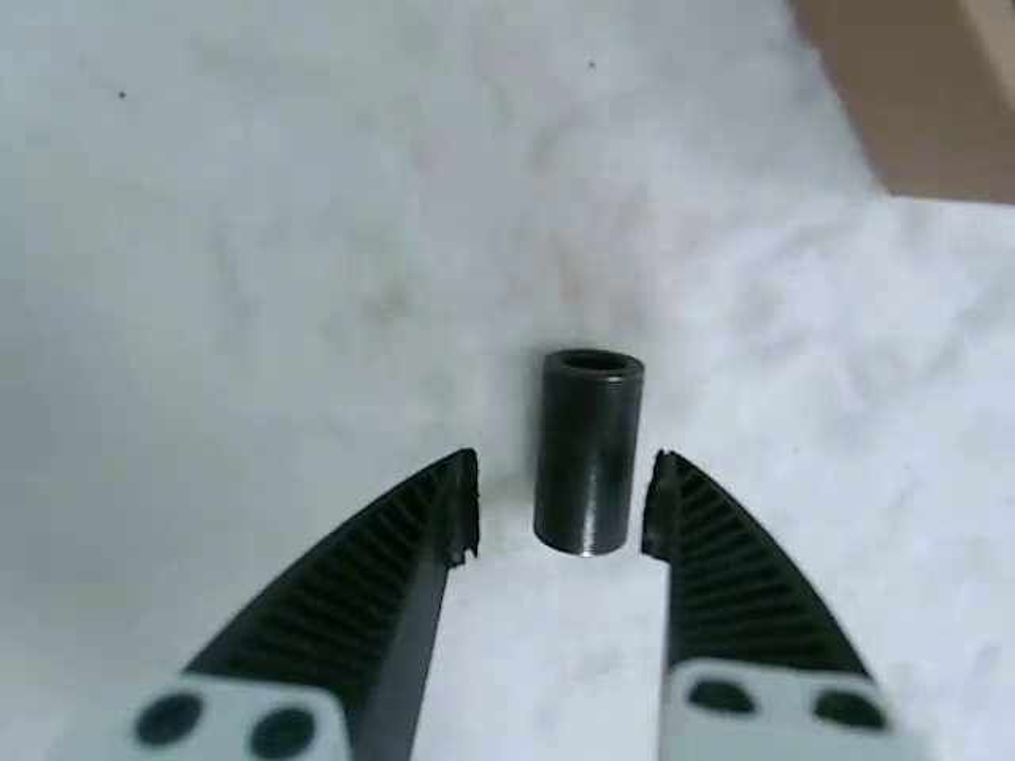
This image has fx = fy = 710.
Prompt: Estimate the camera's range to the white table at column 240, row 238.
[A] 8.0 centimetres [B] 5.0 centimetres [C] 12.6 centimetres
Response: [C] 12.6 centimetres

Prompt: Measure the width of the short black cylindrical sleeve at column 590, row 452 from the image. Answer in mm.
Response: 17 millimetres

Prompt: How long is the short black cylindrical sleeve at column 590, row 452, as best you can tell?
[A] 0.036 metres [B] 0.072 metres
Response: [A] 0.036 metres

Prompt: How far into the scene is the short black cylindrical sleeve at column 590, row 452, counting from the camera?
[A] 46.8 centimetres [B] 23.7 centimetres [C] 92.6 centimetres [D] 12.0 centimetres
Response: [D] 12.0 centimetres

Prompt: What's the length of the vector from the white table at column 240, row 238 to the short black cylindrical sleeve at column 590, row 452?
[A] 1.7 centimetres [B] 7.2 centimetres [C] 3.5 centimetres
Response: [B] 7.2 centimetres

